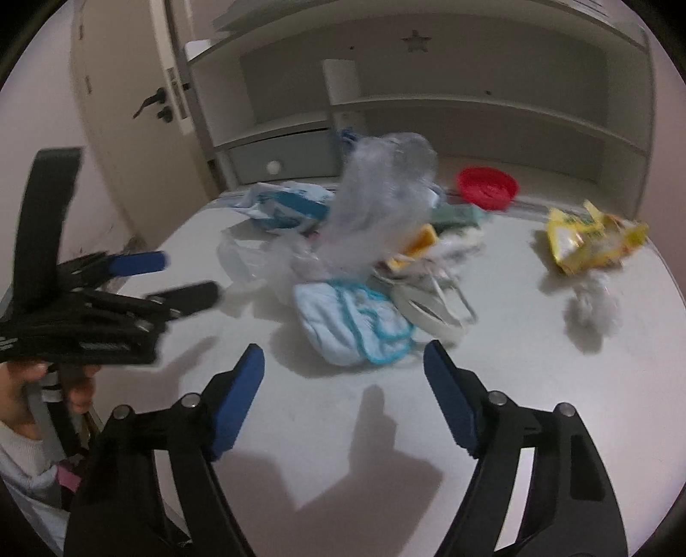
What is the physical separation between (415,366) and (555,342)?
10.3 centimetres

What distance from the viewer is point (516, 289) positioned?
0.585 feet

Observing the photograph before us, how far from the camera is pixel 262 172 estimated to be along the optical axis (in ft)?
1.436

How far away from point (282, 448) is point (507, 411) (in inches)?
4.70

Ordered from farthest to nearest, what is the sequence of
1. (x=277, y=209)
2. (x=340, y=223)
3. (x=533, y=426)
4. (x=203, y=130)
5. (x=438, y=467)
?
(x=203, y=130)
(x=277, y=209)
(x=340, y=223)
(x=438, y=467)
(x=533, y=426)

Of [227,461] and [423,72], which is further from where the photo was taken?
[423,72]

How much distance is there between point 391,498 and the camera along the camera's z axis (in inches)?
3.83

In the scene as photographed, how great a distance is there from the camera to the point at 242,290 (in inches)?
9.40

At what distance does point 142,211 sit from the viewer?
0.868 metres

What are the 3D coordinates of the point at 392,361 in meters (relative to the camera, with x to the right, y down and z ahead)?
(0.029, 0.049, 0.158)

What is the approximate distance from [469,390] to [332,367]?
101 mm

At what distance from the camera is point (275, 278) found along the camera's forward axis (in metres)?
0.184

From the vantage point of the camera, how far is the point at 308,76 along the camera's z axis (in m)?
0.386

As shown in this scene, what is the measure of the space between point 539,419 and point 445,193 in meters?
0.301

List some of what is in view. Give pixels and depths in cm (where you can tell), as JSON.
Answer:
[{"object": "red bowl", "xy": [487, 189], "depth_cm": 28.8}, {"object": "crumpled white tissue", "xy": [596, 304]}, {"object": "white strap ring", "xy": [429, 304]}, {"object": "door", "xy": [129, 107]}, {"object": "yellow wrapper", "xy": [592, 244]}]

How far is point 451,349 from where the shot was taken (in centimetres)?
15.6

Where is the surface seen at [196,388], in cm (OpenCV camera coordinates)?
(-11.1, 7.9, 16.3)

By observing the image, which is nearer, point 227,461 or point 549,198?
point 227,461
